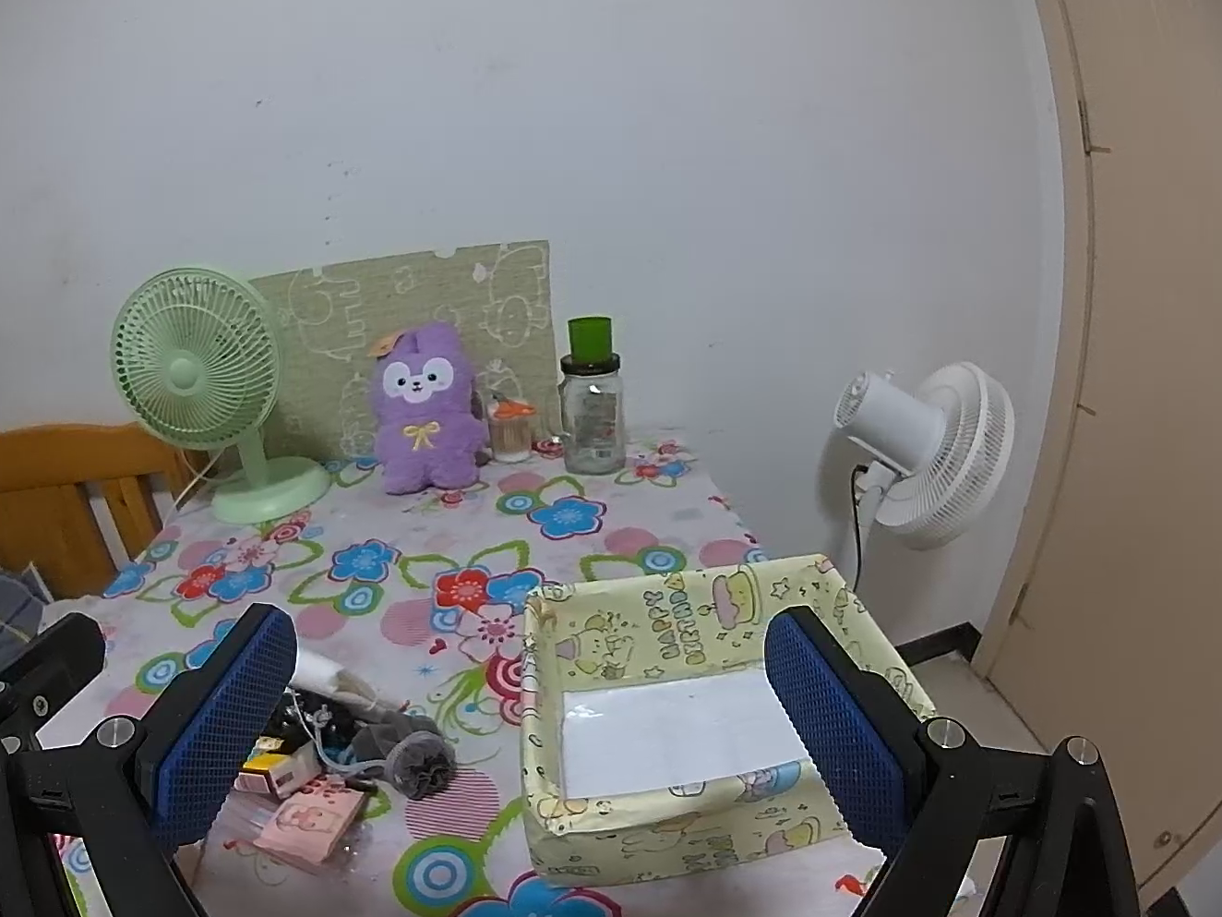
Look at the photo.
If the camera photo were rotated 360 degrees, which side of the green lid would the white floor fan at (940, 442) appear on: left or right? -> Right
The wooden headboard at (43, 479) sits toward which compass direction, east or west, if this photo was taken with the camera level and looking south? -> East
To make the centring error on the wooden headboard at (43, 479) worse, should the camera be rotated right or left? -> Right
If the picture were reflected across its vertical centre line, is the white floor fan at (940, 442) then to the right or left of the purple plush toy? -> Left
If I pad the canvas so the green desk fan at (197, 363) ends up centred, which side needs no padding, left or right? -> Right
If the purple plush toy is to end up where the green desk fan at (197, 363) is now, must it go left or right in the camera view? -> Left
